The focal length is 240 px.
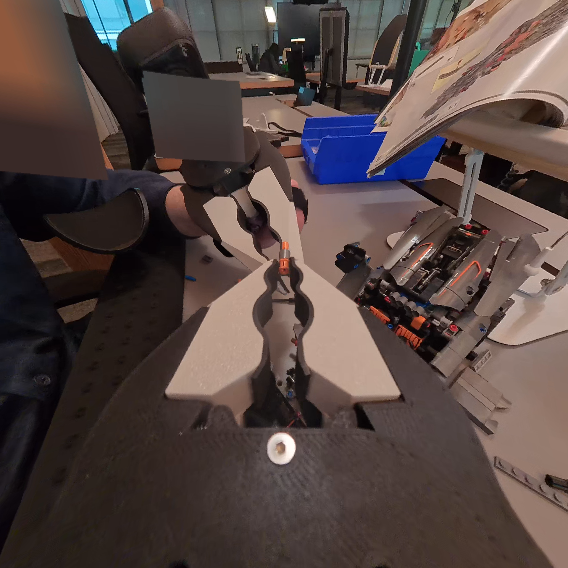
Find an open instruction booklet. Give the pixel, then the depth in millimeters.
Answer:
(476, 77), 234 millimeters

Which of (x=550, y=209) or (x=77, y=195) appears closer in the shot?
(x=77, y=195)

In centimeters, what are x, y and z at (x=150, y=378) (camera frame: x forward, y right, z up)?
(6.7, -3.8, -2.7)

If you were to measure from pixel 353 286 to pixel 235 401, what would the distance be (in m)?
0.195

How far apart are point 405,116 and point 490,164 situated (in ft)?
6.568

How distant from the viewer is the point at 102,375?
0.221 metres

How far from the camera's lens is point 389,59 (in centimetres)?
239.8

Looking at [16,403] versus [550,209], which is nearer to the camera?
[16,403]

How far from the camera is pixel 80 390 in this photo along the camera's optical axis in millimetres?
211

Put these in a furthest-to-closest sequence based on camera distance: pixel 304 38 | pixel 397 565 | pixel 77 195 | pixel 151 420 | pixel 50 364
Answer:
1. pixel 304 38
2. pixel 77 195
3. pixel 50 364
4. pixel 151 420
5. pixel 397 565

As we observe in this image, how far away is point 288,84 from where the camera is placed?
155.4 cm

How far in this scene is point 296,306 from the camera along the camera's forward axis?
0.110 m

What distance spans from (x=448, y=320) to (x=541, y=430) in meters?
0.113

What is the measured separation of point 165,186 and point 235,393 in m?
0.350

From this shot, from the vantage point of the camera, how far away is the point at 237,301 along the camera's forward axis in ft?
0.319

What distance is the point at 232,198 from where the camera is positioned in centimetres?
19.5

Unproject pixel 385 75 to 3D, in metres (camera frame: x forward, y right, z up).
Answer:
(2.546, 1.086, 2.224)

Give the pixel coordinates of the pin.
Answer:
(284, 254)

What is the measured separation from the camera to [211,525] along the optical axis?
40mm
